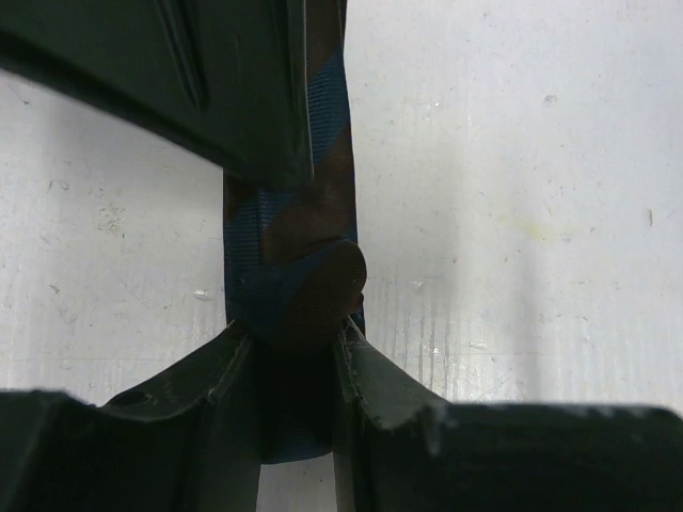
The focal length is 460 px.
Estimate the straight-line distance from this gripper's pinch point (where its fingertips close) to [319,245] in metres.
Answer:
0.024

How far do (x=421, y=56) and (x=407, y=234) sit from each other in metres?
0.071

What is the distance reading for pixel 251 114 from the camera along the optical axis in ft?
0.347

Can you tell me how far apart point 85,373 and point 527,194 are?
0.551 feet

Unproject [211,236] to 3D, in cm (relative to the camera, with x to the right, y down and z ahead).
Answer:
(-4.6, -0.7, 16.0)

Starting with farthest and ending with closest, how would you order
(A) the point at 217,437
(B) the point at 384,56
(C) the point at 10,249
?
(B) the point at 384,56, (C) the point at 10,249, (A) the point at 217,437

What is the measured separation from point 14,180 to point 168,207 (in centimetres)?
5.6

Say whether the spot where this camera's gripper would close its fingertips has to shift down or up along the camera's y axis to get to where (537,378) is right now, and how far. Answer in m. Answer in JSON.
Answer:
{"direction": "down", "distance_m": 0.023}

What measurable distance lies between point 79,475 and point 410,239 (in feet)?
0.466

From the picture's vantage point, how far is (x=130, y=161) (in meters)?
0.162

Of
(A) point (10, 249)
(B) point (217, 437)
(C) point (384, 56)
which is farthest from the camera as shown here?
(C) point (384, 56)

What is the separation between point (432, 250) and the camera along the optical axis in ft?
0.548

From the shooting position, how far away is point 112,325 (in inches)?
5.97

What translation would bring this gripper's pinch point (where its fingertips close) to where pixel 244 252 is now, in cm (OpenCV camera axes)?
(-1.9, -2.0, 0.6)

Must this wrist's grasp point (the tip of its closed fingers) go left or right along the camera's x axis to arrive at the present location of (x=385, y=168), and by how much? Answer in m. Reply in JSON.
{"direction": "right", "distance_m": 0.030}

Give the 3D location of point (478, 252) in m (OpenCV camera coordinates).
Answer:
(0.049, -0.001, 0.168)

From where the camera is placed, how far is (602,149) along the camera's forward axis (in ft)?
0.591

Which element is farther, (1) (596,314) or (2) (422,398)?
(1) (596,314)

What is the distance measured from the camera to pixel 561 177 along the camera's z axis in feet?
0.580

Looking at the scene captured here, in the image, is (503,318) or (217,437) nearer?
(217,437)

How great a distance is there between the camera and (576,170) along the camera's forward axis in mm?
178

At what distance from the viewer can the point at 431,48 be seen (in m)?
0.182

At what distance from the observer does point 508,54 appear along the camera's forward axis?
0.184 metres

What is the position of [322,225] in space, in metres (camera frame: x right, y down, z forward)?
(-0.007, -0.010, 0.158)

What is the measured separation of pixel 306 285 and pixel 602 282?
11.1cm

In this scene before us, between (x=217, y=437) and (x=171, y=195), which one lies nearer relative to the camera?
(x=217, y=437)

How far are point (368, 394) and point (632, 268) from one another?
14.1 centimetres
